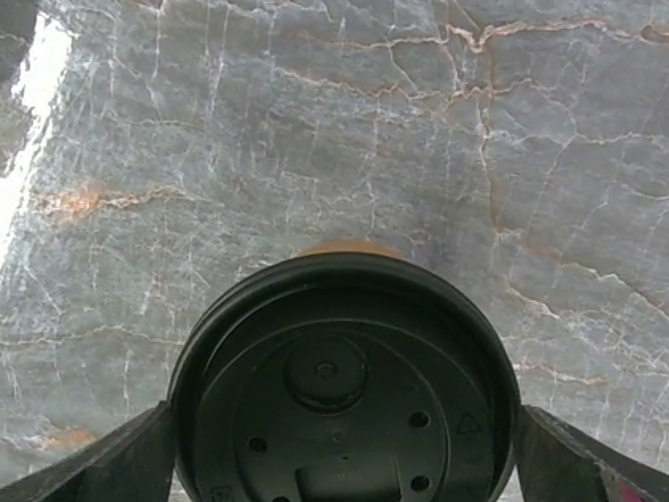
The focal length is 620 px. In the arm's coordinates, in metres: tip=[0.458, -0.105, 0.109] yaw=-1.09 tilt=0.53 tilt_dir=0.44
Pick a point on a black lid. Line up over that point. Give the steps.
Black lid: at (345, 397)
Spot straight below the gripper: (343, 423)
Offset right in the image ≈ 0.001 m
Offset up in the image ≈ 0.008 m
Image right, in the arm's axes = (cos(yaw), sin(yaw)) = (cos(-1.09), sin(-1.09)) = (0.462, -0.887)
Image up, in the arm's axes = (-sin(yaw), cos(yaw)) = (0.887, 0.462)
Move = offset right * image right + offset up * image up = 0.001 * (0.462, -0.887) + 0.008 * (0.887, 0.462) = (0.008, 0.003) m
New position = tip + move = (0.458, -0.105) + (0.008, 0.003) = (0.466, -0.102) m
Distance to move = sqrt(0.008^2 + 0.003^2) = 0.009 m
Lined up before the move (within 0.02 m)? 0.009 < 0.02, so yes
